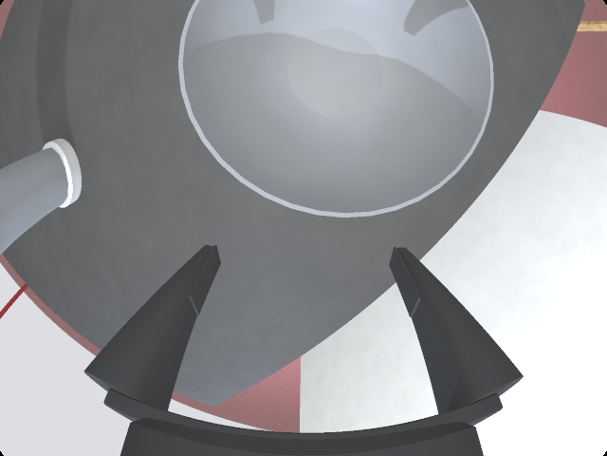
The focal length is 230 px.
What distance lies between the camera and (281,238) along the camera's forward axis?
0.751 feet

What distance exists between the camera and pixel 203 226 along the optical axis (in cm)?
22.3

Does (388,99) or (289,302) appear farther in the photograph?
(289,302)

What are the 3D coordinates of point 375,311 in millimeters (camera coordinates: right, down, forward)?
(228, 265, 692)

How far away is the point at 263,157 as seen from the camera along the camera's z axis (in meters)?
0.15

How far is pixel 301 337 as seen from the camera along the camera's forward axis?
0.31m

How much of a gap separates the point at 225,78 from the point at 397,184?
13.8cm

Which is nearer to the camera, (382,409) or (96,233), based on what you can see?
(96,233)

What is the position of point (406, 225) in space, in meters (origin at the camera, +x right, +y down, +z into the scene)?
(0.104, -0.002, 0.221)

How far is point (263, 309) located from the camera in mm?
279

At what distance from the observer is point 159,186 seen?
0.662 ft

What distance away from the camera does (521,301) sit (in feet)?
1.00

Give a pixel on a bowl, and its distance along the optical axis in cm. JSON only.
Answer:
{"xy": [338, 97], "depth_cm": 16.3}

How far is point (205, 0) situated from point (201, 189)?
0.16 metres

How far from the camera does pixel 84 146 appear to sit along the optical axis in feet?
0.57

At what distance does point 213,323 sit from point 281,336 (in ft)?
0.32

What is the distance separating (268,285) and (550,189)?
63.8cm

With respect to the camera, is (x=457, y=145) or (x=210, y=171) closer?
(x=457, y=145)
